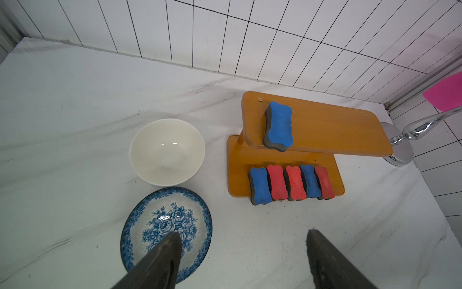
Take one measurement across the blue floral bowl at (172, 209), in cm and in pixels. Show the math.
Actual size ~ 11.9 cm
Edges: (125, 222), (210, 242)
Size in the image = sqrt((210 - 125)**2 + (242 - 222)**2) = 87 px
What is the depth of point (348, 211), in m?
0.39
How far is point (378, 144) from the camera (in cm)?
29.7
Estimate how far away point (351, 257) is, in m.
0.34
